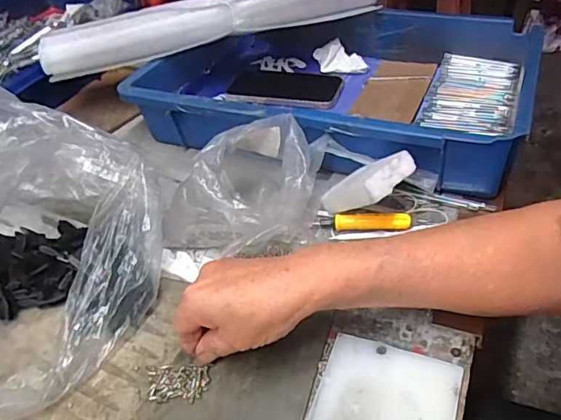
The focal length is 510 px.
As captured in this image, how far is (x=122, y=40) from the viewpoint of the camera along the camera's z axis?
57.8 cm

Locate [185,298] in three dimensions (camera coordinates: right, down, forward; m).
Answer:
(-0.061, 0.058, 0.339)

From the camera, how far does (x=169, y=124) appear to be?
22.85 inches

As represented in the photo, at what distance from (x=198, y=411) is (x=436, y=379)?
0.164 meters

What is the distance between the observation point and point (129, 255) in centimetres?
41.5

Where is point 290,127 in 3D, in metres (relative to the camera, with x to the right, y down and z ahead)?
(0.010, -0.078, 0.477)

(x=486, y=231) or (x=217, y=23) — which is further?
(x=217, y=23)

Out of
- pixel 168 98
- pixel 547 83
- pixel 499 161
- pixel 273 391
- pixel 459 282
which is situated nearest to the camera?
pixel 459 282

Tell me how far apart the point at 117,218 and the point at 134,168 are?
0.042 meters

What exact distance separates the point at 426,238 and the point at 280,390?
147 mm

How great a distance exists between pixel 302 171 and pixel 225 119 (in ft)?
0.373

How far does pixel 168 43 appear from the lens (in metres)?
0.593

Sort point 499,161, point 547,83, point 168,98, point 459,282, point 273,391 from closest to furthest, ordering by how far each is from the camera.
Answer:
1. point 459,282
2. point 273,391
3. point 499,161
4. point 168,98
5. point 547,83

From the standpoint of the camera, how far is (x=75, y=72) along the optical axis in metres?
0.587

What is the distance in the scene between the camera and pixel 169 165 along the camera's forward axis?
0.581 metres

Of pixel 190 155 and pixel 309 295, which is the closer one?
pixel 309 295

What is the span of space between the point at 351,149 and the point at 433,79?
0.696 feet

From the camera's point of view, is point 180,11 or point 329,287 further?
point 180,11

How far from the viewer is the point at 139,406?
367 mm

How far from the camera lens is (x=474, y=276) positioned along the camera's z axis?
31.4 centimetres

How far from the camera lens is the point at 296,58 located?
28.34 inches

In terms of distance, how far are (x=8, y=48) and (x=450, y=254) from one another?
0.609 metres

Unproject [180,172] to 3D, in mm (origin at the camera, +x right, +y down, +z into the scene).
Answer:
(-108, -42, 572)
